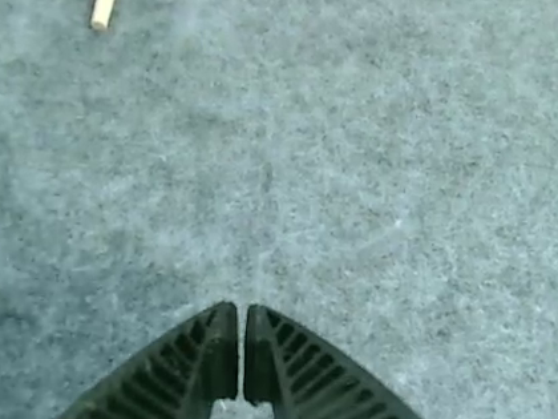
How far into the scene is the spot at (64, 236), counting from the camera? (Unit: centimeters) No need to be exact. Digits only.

17

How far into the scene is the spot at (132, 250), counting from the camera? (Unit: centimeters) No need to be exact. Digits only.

17

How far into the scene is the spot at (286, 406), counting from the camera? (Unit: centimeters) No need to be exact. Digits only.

10

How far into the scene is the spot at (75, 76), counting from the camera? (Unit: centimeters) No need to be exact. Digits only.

19

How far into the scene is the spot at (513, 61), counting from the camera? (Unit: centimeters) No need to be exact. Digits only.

23

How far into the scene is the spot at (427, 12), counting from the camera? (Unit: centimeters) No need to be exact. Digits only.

23

